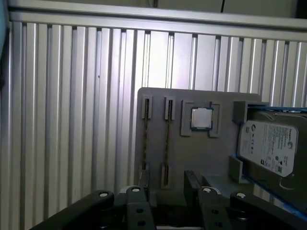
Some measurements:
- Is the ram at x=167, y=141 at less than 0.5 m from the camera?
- Yes
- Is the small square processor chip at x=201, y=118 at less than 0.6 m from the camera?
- Yes
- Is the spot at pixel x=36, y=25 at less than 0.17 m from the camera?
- No
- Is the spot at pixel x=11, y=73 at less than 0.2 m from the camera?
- No
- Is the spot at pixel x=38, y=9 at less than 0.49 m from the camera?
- Yes
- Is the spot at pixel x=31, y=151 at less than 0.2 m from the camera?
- No
